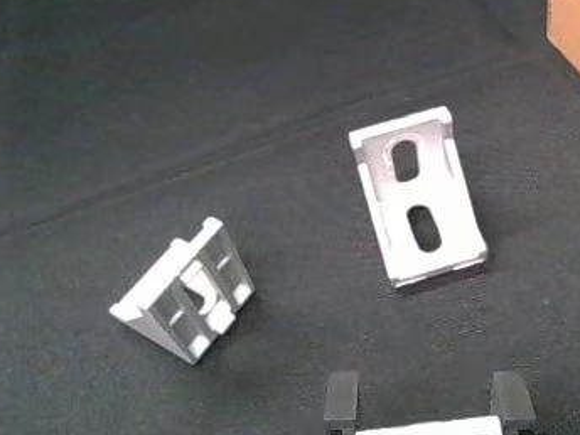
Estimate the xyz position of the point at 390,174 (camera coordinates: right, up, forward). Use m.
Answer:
(0.036, 0.015, 0.235)

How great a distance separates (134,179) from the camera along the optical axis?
0.296 metres

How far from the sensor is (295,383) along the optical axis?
221 mm

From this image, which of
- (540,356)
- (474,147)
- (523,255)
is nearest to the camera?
(540,356)

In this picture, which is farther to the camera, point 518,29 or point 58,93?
point 58,93

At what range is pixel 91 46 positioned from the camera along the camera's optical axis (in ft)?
1.200

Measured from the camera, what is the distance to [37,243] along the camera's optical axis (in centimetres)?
28.7

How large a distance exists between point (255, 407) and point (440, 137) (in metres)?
0.108

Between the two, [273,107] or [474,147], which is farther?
[273,107]

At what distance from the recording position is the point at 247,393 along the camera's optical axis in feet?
0.733

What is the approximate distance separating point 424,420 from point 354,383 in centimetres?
5.9

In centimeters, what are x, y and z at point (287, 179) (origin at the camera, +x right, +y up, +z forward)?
(-0.1, 1.6, 27.6)

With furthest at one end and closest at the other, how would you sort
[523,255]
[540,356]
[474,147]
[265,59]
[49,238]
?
1. [265,59]
2. [49,238]
3. [474,147]
4. [523,255]
5. [540,356]

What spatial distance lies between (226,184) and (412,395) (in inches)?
4.70

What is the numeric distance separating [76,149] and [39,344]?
0.099 metres

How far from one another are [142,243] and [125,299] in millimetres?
31

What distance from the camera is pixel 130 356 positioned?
0.797ft

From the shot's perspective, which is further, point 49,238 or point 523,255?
point 49,238

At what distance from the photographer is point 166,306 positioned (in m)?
0.207

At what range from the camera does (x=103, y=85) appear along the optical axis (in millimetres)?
342

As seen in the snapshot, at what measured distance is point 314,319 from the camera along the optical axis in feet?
0.765

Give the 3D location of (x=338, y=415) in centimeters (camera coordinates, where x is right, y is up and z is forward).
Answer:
(1.1, -4.3, 14.9)

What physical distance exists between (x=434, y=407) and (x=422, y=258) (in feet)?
0.163
